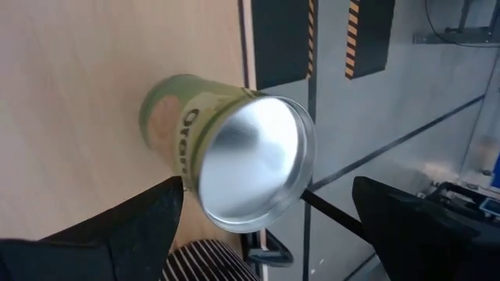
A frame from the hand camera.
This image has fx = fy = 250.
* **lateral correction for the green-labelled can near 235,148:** Left
